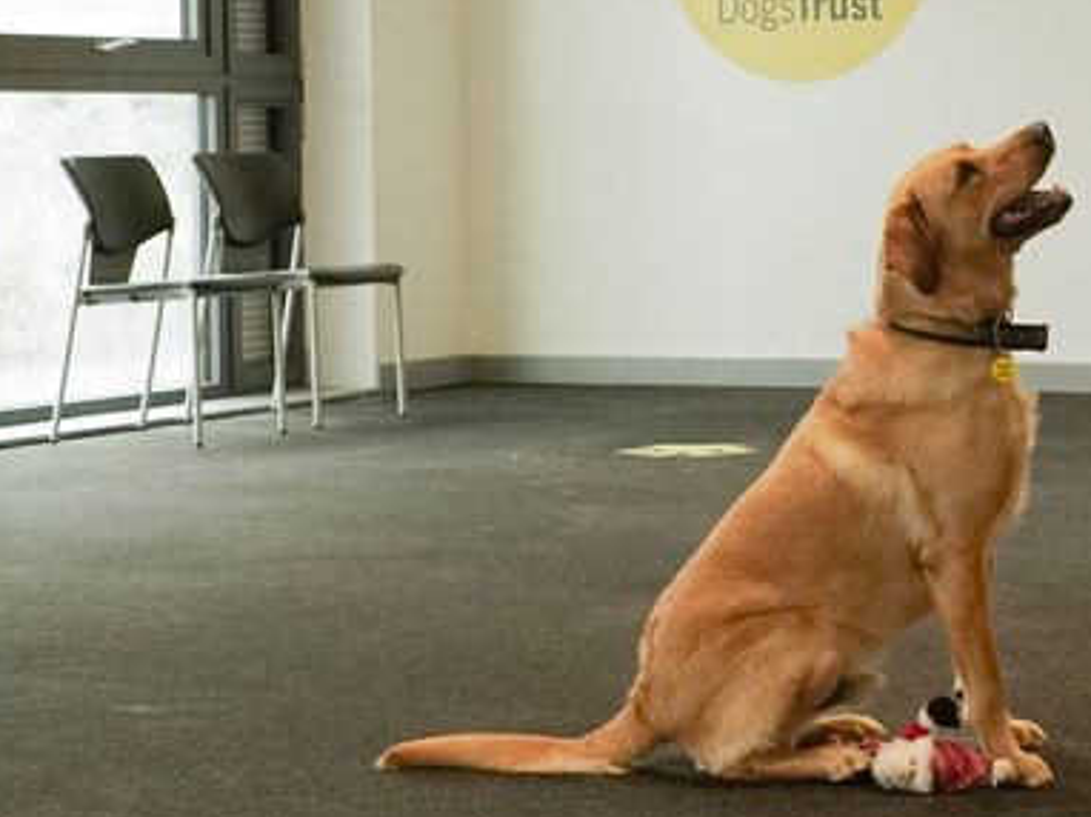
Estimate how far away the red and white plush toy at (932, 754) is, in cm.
351.2
